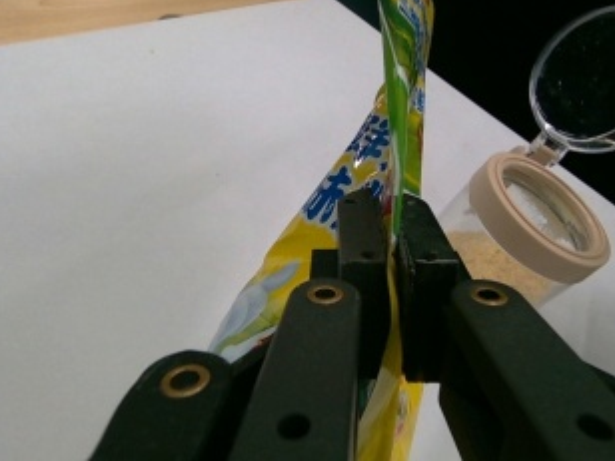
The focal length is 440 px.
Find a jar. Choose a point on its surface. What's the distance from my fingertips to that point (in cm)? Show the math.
Where the fingertips would meet: at (374, 229), depth ≈ 11.2 cm
Jar: at (522, 226), depth ≈ 20.4 cm
Forward = object depth − fingertip depth = 20.4 − 11.2 = 9.2 cm
Right of the fingertips ≈ 7.8 cm
Down from the fingertips ≈ 0.0 cm
Distance = √(forward² + right² + down²) = √(9.2² + 7.8² + 0.0²) = 12.1 cm
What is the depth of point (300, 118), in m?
0.34
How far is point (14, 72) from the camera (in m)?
0.25
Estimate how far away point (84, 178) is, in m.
0.23
